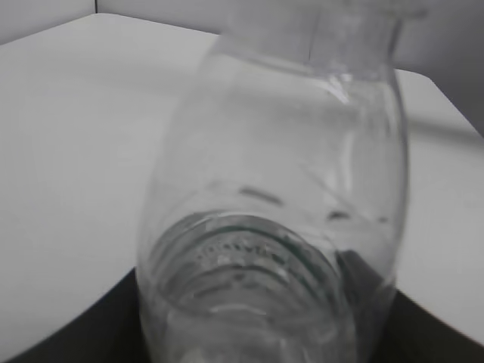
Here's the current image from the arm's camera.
the bottle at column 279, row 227 sideways correction: Right: 0.02 metres.
